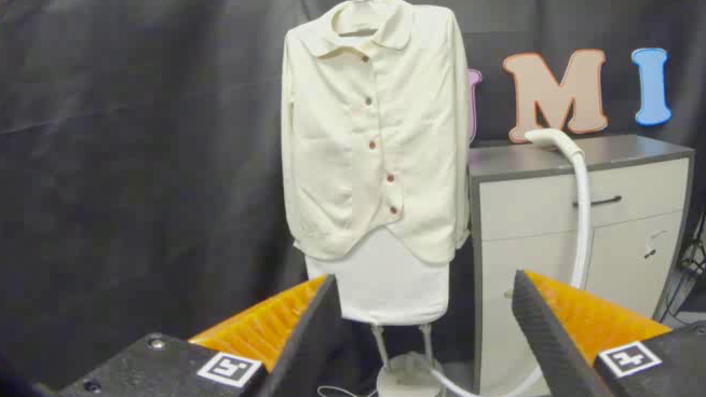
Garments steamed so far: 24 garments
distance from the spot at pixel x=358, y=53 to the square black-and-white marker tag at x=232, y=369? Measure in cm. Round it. Around 69 centimeters.
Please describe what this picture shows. A cream long-sleeved shirt hangs upright in front of a dark curtain, beside a cabinet with decorative letters above it, as gripper jaws reach in from the bottom of the view.
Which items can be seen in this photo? A cream buttoned shirt, a white hose with a nozzle, a cabinet, colourful letters, a dark curtain and two gripper jaws are visible.
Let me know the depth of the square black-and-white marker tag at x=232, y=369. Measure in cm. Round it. Around 8 centimeters.
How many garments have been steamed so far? 24 garments
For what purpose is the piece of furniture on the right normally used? It is normally used for storing household items.
